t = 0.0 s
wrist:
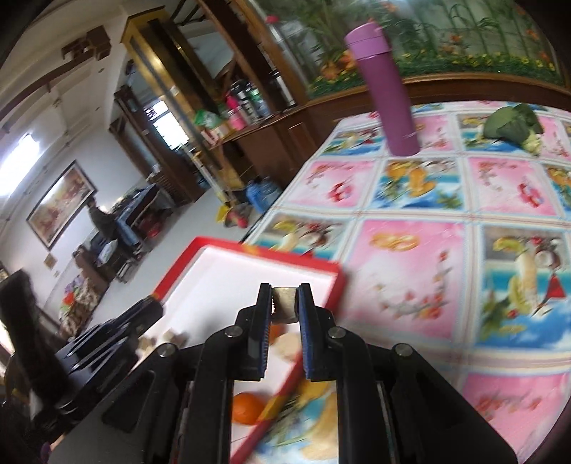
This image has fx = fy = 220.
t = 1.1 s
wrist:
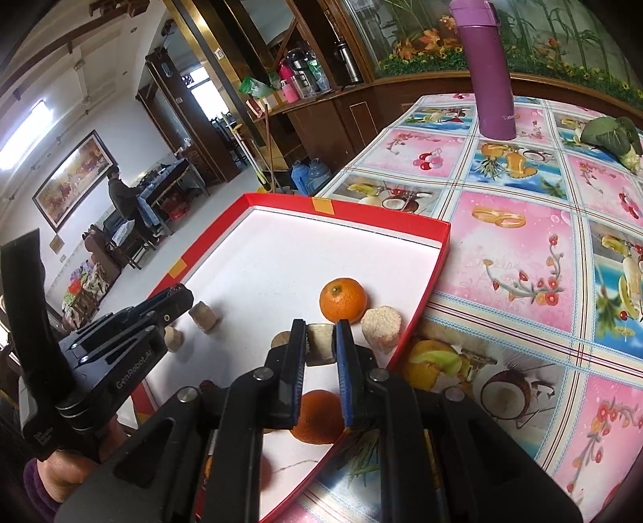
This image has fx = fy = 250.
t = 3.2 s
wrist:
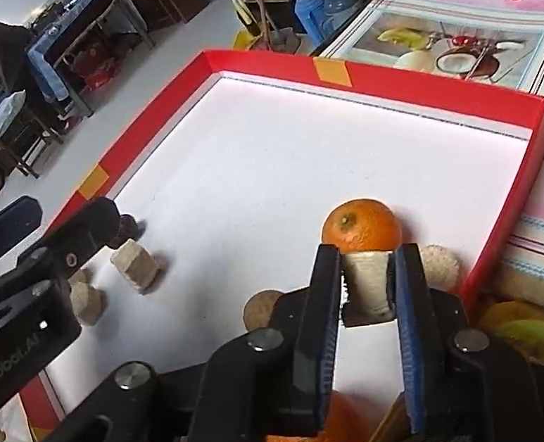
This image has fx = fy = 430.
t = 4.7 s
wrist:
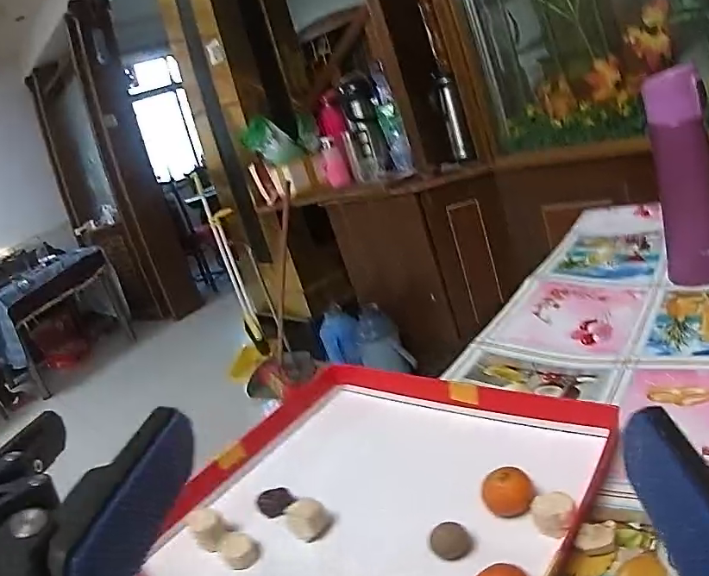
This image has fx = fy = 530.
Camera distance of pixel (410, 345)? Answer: 1.924 m.
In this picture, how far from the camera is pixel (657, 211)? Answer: 0.643 m.
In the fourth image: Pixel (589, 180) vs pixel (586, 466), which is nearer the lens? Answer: Pixel (586, 466).
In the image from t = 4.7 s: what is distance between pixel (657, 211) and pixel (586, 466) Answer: 0.478 m.
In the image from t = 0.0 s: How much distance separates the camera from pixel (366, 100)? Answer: 0.992 m.
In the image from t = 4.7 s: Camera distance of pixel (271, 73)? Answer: 2.196 m.
